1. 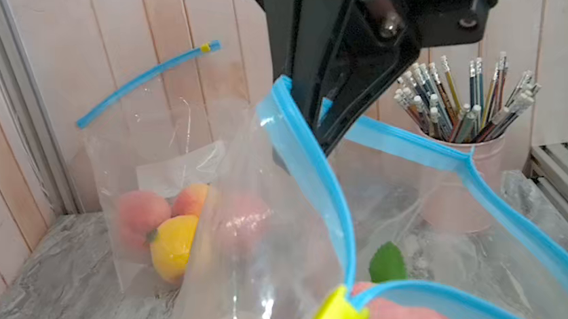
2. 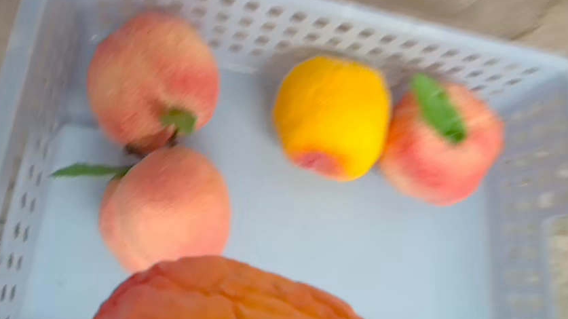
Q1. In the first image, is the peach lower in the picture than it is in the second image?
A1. yes

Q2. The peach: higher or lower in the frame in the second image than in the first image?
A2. higher

